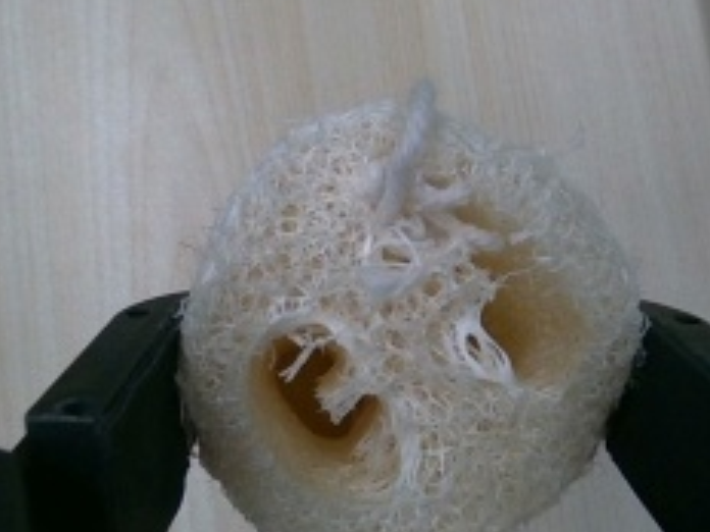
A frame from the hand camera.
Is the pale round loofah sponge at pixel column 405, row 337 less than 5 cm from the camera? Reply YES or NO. NO
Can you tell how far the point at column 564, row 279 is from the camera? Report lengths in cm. 7.3 cm
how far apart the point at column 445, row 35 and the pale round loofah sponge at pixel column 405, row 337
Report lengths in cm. 12.3 cm
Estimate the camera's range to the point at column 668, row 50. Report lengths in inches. 6.8 in
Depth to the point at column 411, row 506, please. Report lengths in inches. 2.9 in
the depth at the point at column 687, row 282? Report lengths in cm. 16.7 cm
